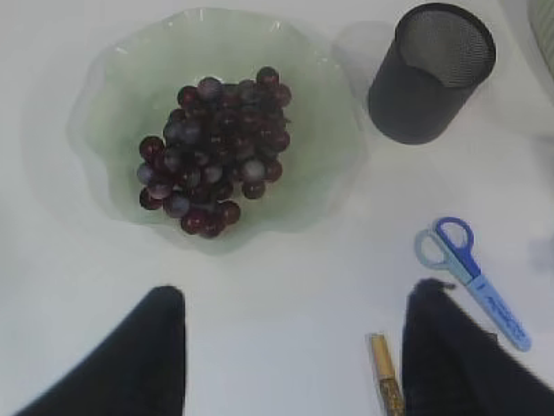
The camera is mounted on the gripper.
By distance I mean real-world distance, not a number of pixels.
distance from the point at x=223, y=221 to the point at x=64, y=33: 25.0 cm
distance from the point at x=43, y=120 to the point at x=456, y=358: 55.0 cm
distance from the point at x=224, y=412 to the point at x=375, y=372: 12.0 cm
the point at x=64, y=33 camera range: 61.8 cm
